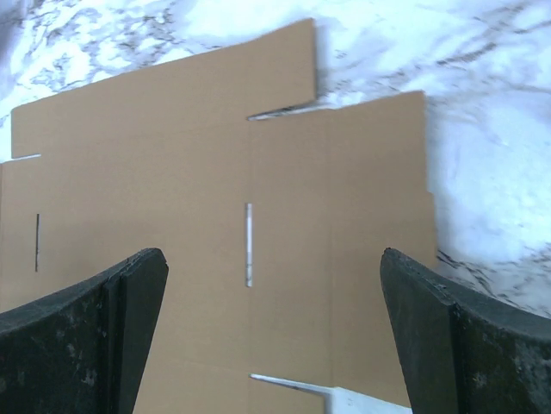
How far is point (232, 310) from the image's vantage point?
27.2cm

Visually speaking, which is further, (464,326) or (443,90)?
(443,90)

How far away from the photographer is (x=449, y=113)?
0.212m

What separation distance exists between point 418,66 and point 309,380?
0.208 meters

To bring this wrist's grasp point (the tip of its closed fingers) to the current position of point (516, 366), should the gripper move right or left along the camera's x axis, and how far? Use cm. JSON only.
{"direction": "right", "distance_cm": 4.1}

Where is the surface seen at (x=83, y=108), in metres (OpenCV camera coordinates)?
(-0.187, -0.096, 0.368)

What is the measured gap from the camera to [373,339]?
0.733 feet

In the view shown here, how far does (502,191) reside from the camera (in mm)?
197

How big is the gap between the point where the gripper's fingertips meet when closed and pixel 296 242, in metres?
0.104

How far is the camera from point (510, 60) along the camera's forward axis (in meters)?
0.200

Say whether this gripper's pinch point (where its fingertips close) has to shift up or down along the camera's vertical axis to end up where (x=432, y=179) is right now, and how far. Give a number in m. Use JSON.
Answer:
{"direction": "up", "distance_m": 0.036}

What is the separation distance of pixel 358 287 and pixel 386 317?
2.4cm

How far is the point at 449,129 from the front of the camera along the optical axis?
0.212m

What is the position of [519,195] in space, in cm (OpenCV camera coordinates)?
(12.9, -0.6, 19.3)

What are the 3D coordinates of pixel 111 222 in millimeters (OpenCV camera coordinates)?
(-148, 14, 339)

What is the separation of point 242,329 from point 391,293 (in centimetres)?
15.9

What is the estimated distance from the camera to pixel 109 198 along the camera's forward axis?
0.342 meters

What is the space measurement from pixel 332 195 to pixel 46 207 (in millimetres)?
307

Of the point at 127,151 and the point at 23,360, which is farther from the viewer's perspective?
the point at 127,151

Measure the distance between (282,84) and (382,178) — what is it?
9.9cm

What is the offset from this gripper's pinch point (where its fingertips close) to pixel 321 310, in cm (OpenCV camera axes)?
(3.1, 4.7, 9.1)

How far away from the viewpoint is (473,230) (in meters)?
0.202

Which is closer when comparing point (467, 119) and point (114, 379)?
point (114, 379)

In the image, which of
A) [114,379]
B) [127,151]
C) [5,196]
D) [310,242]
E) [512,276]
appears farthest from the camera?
[5,196]

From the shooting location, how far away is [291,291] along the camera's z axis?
25.1 cm

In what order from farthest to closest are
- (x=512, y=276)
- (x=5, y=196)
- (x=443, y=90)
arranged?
(x=5, y=196)
(x=443, y=90)
(x=512, y=276)

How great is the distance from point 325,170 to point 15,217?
360 mm
